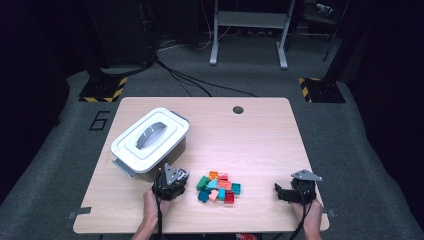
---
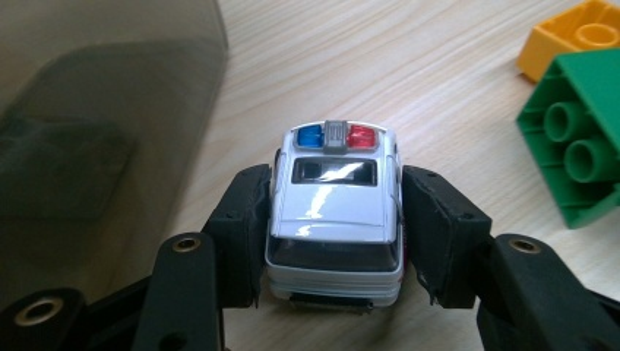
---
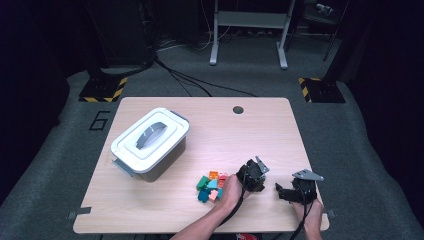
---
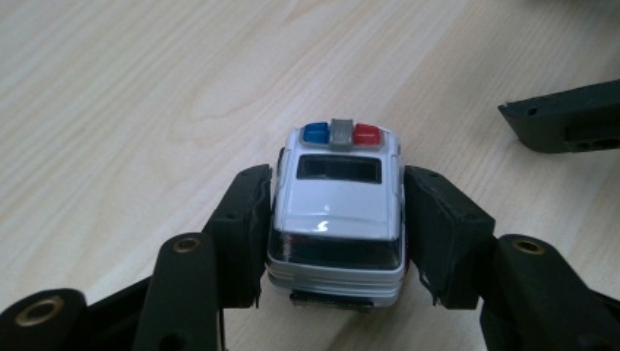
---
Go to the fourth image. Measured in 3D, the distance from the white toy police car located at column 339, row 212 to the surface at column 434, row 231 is 2.3 cm.
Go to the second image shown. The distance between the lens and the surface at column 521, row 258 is 6.0 cm.
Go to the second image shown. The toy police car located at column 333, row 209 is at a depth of 7.7 cm.
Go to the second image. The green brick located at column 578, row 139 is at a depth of 9.9 cm.
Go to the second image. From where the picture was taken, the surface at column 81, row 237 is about 12.7 cm away.
